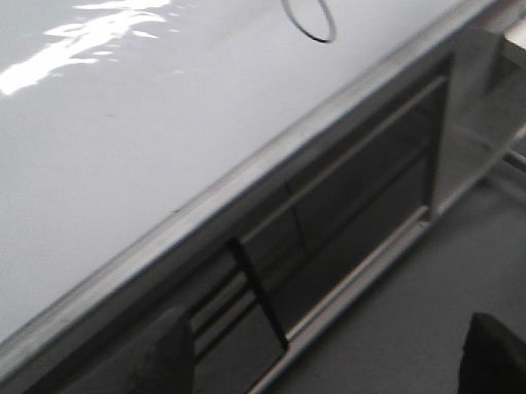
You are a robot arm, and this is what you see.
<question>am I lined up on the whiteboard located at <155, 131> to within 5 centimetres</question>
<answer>No</answer>
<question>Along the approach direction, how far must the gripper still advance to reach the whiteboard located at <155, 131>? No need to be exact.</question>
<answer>0.22 metres in the pointing direction.</answer>
